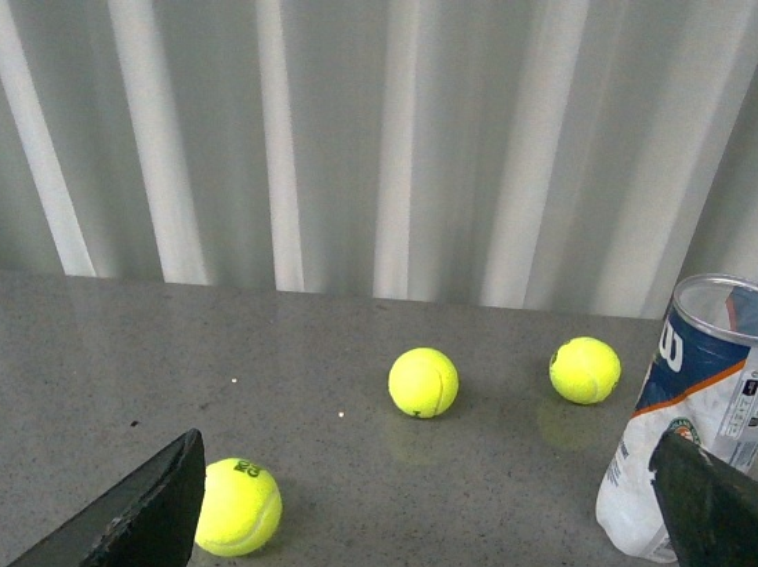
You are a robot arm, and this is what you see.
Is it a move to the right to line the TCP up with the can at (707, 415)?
yes
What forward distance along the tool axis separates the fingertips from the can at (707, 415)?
approx. 177 millimeters
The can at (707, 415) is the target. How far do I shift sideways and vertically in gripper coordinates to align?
186 millimeters right, 130 millimeters down
